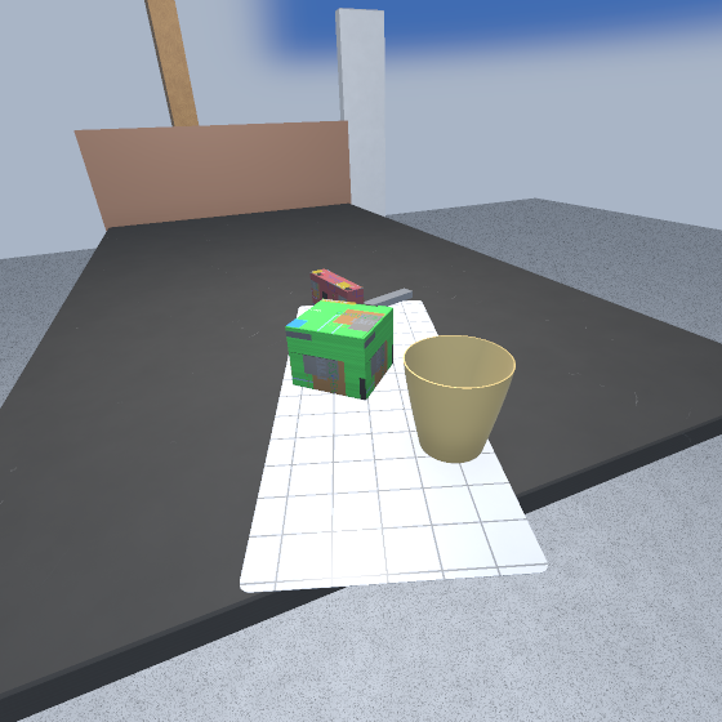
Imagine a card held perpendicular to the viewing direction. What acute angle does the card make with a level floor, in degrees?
61°
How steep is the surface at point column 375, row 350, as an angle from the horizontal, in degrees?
90°
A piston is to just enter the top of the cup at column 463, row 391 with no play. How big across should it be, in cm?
9.2 cm
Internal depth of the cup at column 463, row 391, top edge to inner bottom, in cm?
8.8 cm
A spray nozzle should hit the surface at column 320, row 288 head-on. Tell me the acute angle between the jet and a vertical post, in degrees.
90°
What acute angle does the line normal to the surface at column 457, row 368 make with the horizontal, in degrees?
10°
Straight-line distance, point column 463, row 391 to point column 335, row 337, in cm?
17.0 cm
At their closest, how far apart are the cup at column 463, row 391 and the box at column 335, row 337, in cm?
6.3 cm
